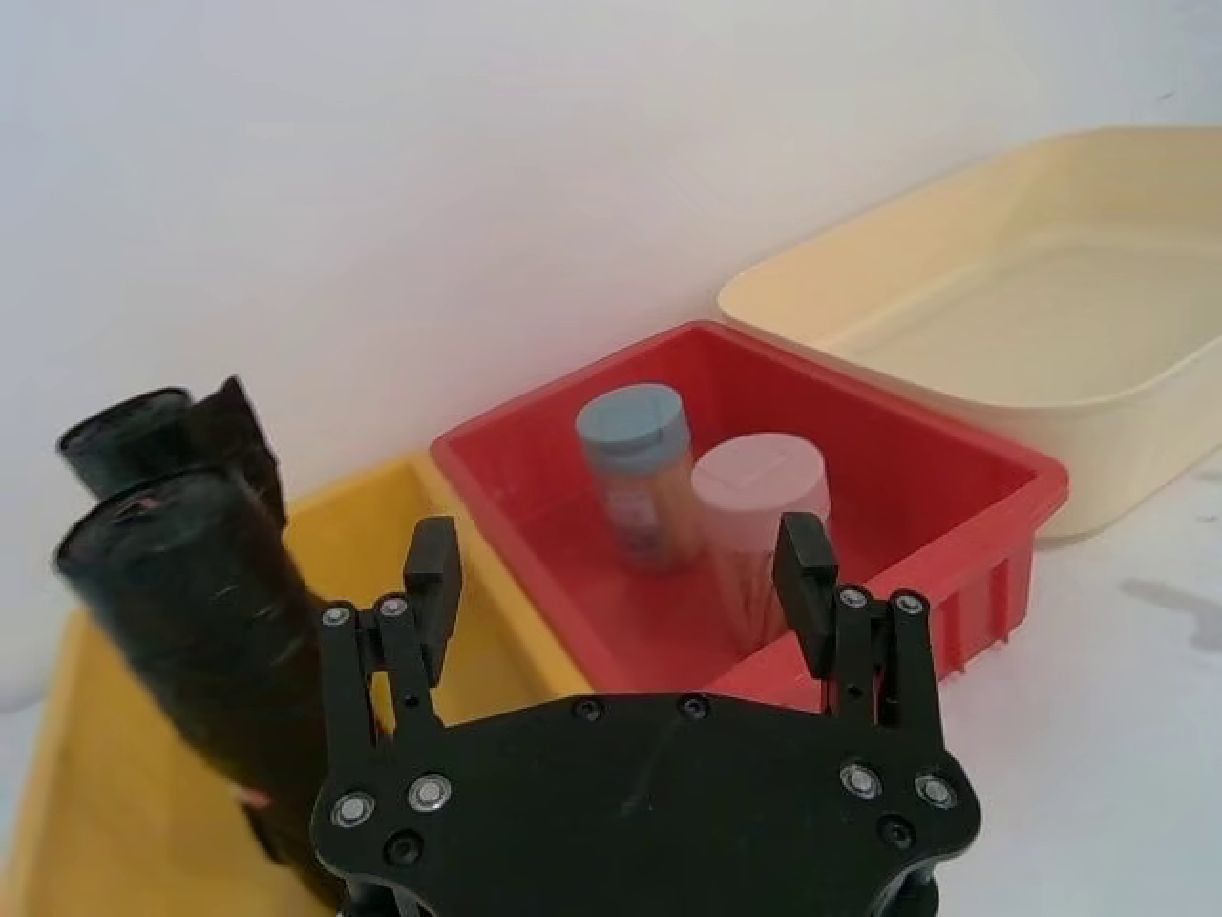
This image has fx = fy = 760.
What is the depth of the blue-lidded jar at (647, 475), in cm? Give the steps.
Actual size ≈ 8.9 cm
Opposite edges: (621, 388), (676, 567)
Size in the image = √((676 − 621)² + (567 − 388)²) = 187 px
Depth = focal length × actual size / size in the image = 760 × 8.9 / 187 = 36.2 cm
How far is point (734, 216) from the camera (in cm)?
49.2
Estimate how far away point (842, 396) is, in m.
0.341
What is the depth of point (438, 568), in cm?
15.6
